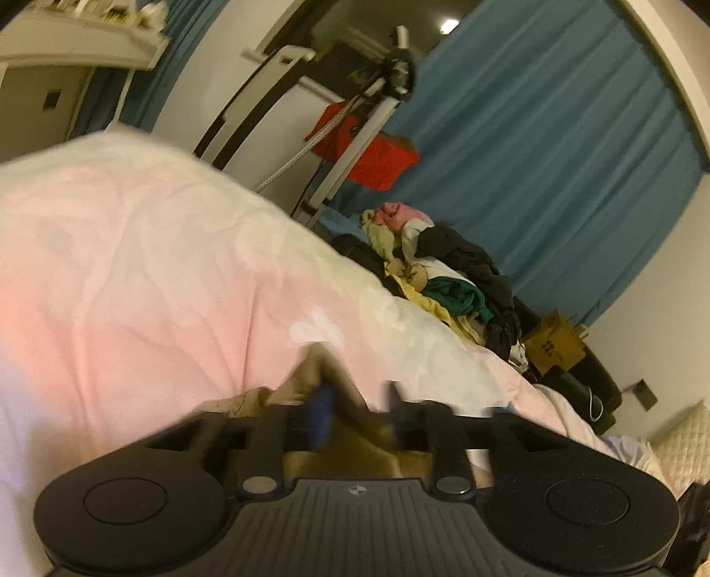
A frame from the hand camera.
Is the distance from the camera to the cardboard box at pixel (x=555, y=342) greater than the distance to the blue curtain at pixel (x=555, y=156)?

Yes.

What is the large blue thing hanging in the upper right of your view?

It is a blue curtain.

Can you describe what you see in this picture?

A tilted view of a bedroom shows a pastel bedspread in front of my black gripper, with a heap of clothes, a metal-framed machine and blue curtains behind it.

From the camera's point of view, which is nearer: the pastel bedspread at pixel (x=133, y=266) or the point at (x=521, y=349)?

The pastel bedspread at pixel (x=133, y=266).

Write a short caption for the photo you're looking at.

A gripper reaches over a pastel bed in a room with blue curtains and a pile of clothes.

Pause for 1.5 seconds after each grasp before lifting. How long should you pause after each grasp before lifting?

1.5 seconds

